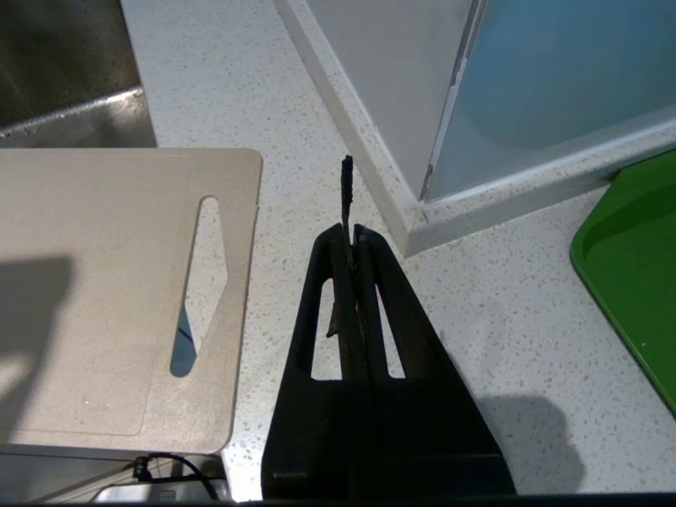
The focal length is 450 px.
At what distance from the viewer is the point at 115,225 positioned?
0.403 meters

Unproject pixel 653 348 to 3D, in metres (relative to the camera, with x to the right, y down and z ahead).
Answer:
(0.255, 0.077, 0.379)

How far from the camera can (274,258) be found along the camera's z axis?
399mm

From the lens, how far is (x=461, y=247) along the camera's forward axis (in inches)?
16.23

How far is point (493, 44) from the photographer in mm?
233

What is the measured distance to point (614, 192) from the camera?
409mm

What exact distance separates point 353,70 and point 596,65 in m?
0.189

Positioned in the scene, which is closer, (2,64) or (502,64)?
(502,64)

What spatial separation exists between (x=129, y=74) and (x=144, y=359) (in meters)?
0.588

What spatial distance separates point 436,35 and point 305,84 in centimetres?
26.0

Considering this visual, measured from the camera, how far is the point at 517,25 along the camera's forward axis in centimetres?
22.8

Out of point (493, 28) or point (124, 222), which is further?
point (124, 222)

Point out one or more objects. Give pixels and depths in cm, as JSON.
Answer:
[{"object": "board", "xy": [31, 282], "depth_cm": 37.4}]

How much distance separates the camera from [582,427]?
35.4 cm

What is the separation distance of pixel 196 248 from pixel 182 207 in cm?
4.5

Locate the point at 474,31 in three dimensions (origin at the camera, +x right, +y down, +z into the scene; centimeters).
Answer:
(6.5, -10.7, 22.1)

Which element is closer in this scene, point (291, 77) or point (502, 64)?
point (502, 64)

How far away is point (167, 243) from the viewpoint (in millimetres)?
398
